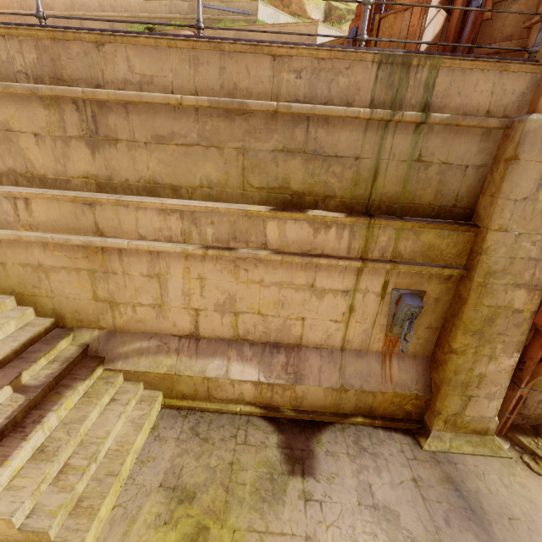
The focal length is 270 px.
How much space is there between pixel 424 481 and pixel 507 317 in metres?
2.91

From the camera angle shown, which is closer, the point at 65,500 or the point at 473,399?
the point at 65,500

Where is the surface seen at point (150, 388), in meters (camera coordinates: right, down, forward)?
(-2.30, 2.24, 5.17)

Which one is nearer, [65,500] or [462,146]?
[65,500]

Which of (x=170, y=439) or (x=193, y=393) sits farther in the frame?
(x=193, y=393)

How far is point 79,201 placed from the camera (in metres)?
4.27

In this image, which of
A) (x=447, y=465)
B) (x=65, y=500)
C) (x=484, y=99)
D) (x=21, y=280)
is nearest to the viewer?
(x=65, y=500)

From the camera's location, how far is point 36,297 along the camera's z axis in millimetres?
4988

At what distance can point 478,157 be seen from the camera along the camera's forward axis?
397 cm

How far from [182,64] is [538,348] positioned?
695cm

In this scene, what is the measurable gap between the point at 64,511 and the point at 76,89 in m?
5.46

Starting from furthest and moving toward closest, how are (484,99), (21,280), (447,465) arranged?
(21,280)
(447,465)
(484,99)

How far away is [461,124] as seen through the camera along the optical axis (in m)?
3.72

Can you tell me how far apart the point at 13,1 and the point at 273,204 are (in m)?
16.4

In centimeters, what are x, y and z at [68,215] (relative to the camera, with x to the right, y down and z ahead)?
(-327, -89, 436)

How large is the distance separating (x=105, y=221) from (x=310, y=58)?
3.86 metres

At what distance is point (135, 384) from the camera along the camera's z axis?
5055 mm

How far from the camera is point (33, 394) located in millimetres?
4031

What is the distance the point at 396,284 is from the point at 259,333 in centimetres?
257

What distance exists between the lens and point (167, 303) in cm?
491

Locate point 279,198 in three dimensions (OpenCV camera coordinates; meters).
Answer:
(0.14, -1.15, 4.31)

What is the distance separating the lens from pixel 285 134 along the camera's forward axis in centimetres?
396

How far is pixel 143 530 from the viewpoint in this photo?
351cm
